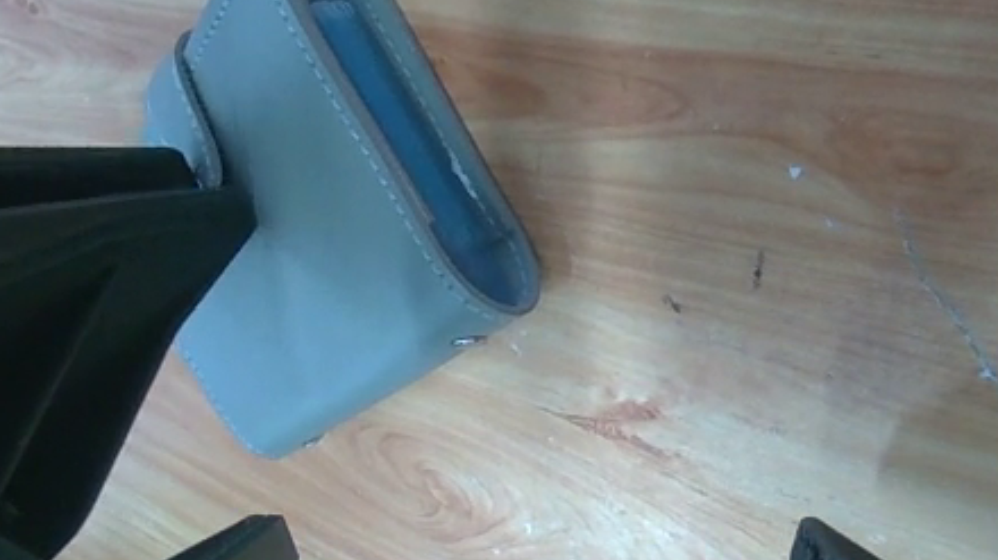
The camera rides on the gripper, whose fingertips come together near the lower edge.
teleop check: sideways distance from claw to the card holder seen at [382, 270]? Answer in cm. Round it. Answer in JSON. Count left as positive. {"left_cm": 3}
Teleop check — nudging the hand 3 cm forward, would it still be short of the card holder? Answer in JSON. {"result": true}
